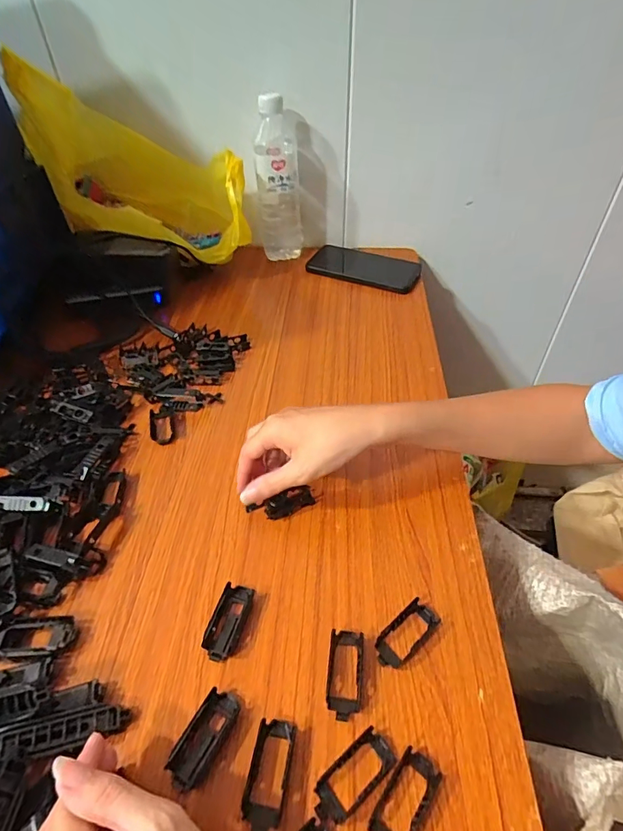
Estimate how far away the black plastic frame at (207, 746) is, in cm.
25.9
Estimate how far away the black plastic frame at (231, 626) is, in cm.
30.7
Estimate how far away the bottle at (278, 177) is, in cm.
64.8
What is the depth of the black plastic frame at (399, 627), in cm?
29.8
